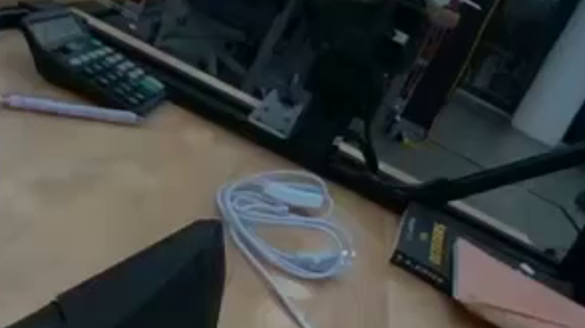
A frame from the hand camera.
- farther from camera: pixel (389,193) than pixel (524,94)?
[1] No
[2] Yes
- [1]
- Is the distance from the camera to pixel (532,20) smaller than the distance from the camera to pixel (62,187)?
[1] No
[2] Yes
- [1]
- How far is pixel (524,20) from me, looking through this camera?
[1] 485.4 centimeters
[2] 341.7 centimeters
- [1]
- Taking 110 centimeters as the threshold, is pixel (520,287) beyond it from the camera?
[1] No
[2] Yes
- [1]
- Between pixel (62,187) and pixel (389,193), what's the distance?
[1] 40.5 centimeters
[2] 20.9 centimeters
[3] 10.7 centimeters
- [1]
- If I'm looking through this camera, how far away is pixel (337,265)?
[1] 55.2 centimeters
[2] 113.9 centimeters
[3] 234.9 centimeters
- [1]
